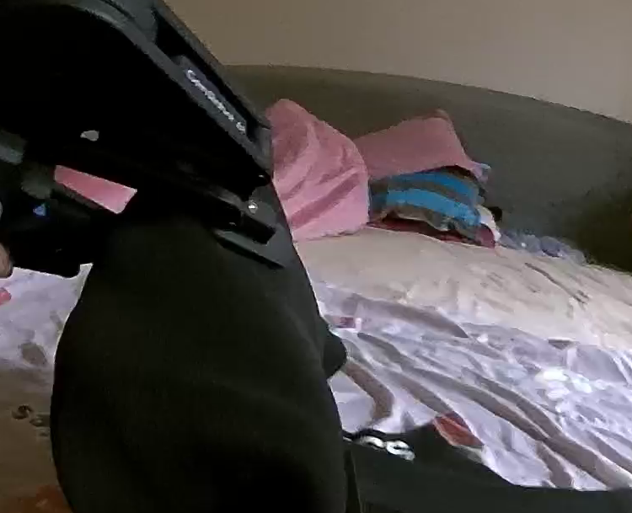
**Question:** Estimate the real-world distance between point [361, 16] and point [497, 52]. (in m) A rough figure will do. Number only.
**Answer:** 0.6

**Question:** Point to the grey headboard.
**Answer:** [554, 155]

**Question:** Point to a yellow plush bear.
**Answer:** not visible

